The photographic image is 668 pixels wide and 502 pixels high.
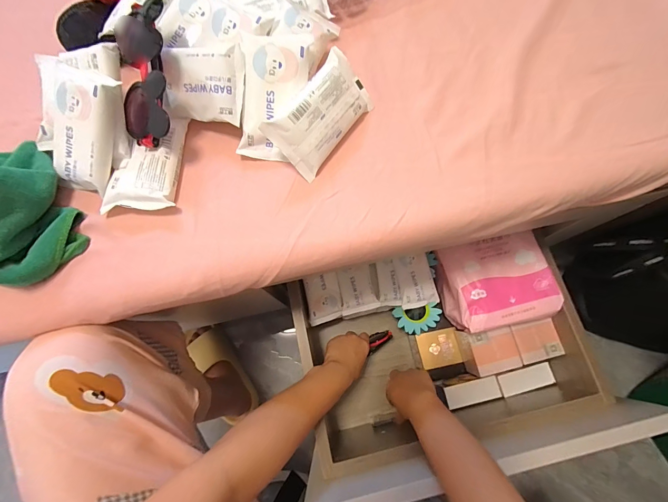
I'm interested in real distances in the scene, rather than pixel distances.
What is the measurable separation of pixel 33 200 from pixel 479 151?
1.373 ft

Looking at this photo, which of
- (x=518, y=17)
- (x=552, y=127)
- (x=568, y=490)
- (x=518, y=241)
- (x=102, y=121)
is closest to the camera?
(x=102, y=121)

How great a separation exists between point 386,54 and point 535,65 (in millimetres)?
161

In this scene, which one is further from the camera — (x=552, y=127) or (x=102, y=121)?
(x=552, y=127)

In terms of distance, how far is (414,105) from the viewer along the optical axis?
0.333 metres

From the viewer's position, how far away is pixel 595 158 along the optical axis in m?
0.305

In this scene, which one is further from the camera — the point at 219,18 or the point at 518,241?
the point at 518,241

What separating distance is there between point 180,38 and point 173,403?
1.271 ft

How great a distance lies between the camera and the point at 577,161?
304 millimetres

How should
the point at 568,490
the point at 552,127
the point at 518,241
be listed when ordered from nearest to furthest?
1. the point at 552,127
2. the point at 518,241
3. the point at 568,490

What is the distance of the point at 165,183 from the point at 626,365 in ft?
3.137

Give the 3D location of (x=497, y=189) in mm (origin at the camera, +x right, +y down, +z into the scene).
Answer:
(162, -61, 304)

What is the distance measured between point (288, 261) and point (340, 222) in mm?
63

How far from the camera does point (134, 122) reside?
29.4 cm

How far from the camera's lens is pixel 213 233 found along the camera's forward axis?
11.77 inches

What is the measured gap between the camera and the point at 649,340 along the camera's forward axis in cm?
63.6

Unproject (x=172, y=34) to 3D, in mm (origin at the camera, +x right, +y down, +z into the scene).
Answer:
(-164, -219, 310)

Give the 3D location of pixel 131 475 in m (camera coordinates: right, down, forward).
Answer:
(-0.194, 0.214, 0.293)

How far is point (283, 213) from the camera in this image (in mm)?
304

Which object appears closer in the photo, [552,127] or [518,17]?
[552,127]

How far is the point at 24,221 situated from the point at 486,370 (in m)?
0.600

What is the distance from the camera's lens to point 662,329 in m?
0.605

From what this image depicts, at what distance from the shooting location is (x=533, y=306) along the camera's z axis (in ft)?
1.571
